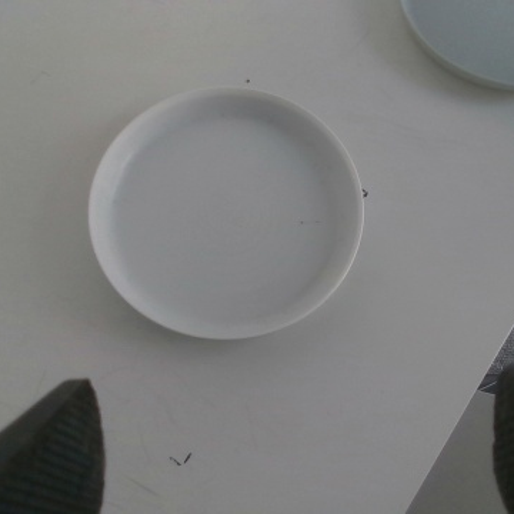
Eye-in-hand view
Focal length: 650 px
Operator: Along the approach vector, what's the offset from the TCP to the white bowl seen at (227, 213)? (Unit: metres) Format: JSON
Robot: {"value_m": 0.312}
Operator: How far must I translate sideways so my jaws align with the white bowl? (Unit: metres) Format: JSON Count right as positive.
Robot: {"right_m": -0.039}
